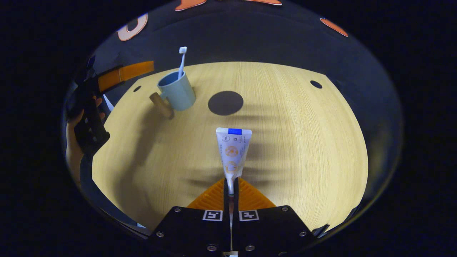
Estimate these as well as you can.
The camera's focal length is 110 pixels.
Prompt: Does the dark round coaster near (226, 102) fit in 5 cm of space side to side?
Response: No.

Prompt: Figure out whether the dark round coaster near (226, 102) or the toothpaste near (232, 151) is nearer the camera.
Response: The toothpaste.

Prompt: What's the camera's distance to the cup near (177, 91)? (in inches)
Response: 9.8 in.

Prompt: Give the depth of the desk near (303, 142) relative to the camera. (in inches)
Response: 8.6 in.

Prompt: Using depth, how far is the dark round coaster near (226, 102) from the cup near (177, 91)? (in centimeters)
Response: 13.4 cm.

